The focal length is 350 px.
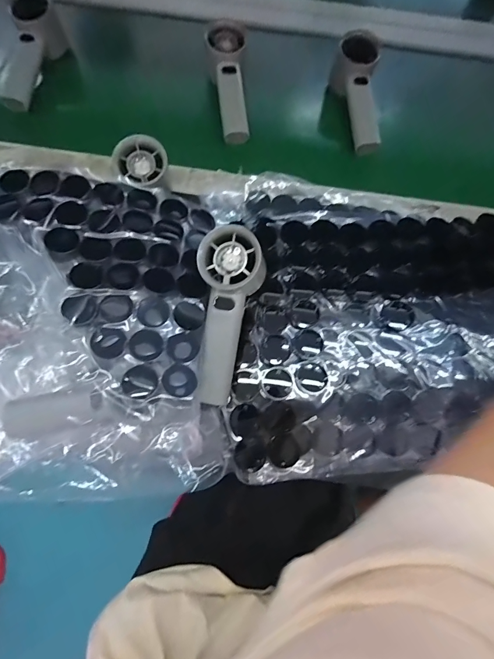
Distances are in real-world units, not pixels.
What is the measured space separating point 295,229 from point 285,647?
0.352 meters

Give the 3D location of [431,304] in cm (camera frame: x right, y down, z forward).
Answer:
(18.7, -2.6, 35.6)

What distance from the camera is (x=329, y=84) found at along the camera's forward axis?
51.8cm

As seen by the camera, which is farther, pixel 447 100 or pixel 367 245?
pixel 447 100

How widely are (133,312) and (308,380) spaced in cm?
17.7

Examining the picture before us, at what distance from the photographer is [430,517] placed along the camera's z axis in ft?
0.439

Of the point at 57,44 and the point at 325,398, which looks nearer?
the point at 325,398

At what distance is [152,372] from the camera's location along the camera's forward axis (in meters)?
0.298

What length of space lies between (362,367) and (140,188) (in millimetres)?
293

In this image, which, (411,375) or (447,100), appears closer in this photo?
(411,375)

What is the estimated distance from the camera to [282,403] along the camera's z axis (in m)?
0.342

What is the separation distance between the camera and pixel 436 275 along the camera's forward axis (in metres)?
0.363

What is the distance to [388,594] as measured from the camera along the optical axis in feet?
0.341

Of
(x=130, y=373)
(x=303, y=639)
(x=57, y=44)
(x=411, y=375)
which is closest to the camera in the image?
(x=303, y=639)

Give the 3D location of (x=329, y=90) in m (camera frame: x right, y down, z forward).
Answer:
(0.123, -0.356, 0.524)

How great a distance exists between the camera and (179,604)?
0.351 metres

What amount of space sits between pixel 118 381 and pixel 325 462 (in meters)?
0.206

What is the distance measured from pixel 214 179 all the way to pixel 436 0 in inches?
41.92

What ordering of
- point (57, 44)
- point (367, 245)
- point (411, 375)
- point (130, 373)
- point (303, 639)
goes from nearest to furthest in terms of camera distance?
point (303, 639) < point (130, 373) < point (411, 375) < point (367, 245) < point (57, 44)

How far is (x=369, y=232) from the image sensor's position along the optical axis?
38.1 centimetres

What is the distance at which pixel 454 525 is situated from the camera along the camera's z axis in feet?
0.421

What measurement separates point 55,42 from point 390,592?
0.708 m

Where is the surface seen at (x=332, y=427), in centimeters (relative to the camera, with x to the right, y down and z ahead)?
(8.3, 9.5, 34.1)
